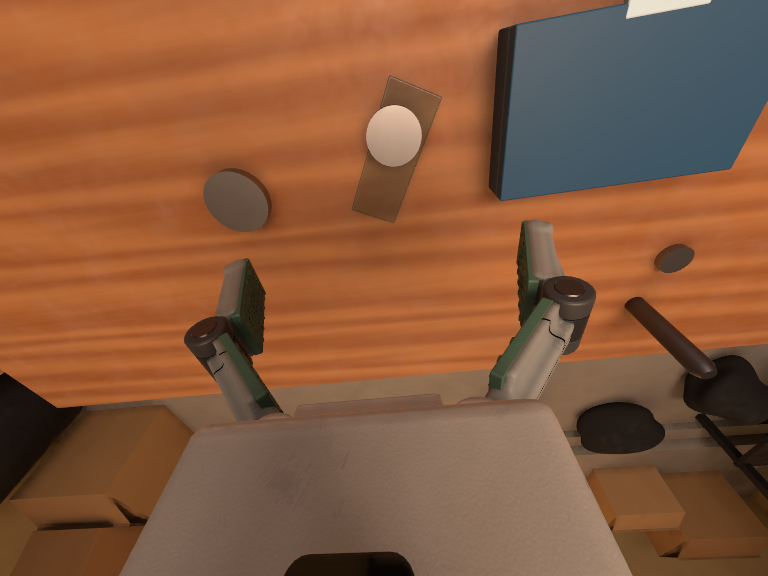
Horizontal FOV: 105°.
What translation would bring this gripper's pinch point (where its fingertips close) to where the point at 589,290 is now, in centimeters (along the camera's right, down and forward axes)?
(6.8, 1.6, -6.0)

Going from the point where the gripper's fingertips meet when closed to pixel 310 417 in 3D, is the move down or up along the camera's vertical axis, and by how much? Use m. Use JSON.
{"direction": "down", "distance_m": 0.043}

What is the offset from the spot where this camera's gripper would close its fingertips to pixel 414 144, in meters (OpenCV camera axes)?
(0.032, -0.132, 0.145)

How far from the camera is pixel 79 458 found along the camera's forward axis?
177.9 cm

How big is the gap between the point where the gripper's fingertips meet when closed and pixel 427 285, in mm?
278

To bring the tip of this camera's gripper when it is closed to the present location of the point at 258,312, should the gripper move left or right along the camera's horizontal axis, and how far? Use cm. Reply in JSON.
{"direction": "left", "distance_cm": 6.0}

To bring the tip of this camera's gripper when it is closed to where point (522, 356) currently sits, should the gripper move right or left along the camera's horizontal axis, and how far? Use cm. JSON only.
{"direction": "right", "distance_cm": 3.9}

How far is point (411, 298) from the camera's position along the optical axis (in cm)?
44.3

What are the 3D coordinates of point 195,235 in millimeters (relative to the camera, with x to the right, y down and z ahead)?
(-243, -68, 380)

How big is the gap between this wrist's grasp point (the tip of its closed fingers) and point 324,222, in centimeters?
23.4

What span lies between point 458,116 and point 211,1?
0.236 metres

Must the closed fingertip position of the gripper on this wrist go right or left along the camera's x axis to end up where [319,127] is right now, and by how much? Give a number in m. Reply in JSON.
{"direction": "left", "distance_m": 0.066}

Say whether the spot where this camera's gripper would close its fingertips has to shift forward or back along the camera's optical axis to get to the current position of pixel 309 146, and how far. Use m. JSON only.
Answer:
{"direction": "forward", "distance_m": 0.159}

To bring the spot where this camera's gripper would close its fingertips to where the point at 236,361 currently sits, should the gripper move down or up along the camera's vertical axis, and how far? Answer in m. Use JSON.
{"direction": "down", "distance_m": 0.040}

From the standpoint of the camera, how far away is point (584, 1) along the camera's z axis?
0.815 ft

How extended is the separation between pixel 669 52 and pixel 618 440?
2.394 meters

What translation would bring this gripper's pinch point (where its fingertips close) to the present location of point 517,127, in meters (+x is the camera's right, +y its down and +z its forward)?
(0.121, -0.129, 0.108)

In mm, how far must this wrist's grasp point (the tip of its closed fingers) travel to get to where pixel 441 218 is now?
231

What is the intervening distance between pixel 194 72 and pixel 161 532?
0.363 metres

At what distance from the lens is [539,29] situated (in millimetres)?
225
